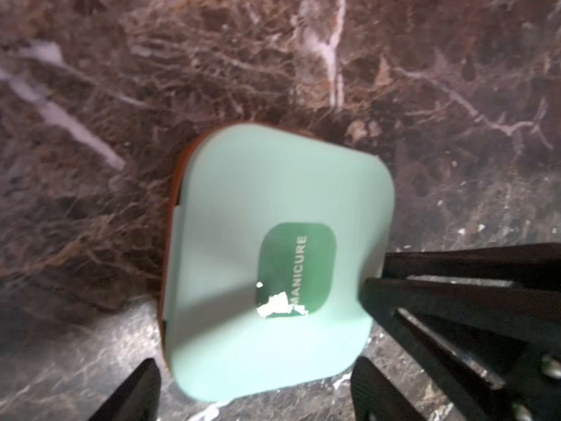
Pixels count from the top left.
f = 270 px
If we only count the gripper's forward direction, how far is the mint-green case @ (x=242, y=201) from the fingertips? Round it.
0.03m from the fingertips.
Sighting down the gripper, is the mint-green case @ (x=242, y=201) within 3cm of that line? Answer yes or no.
No
